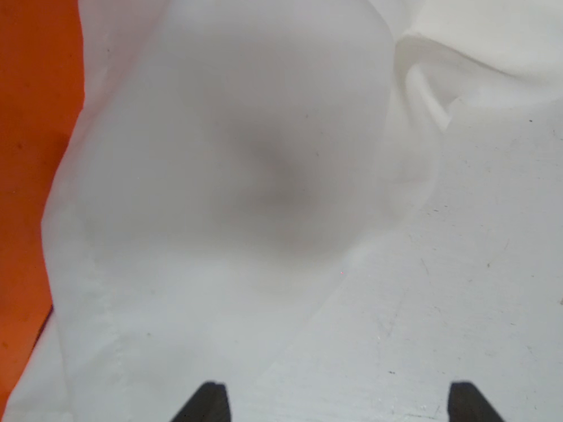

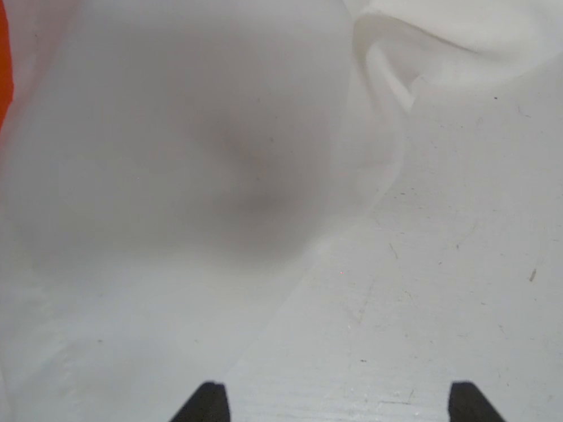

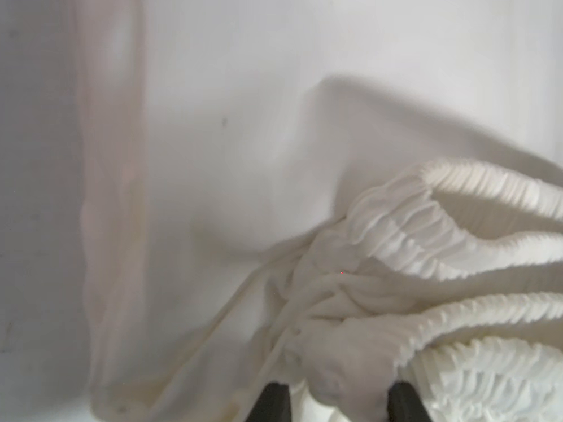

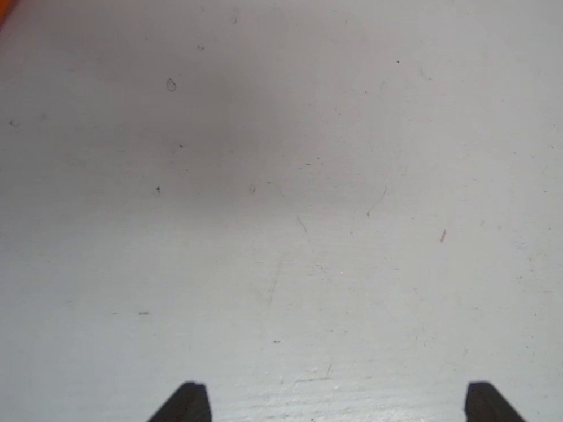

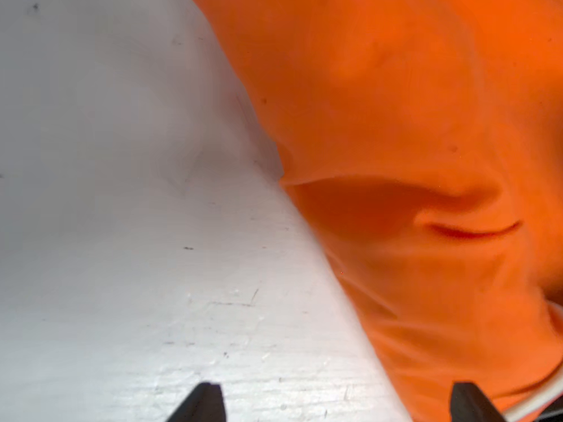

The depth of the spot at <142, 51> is 145 millimetres.
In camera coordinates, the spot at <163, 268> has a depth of 155 millimetres.
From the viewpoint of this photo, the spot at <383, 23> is 117 millimetres away.
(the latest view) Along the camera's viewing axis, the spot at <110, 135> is 146 millimetres out.
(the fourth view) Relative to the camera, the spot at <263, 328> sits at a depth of 198 millimetres.
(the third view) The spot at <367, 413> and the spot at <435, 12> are 100 millimetres apart.
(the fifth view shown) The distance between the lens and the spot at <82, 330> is 151 millimetres.
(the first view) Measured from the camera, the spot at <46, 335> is 192 millimetres away.
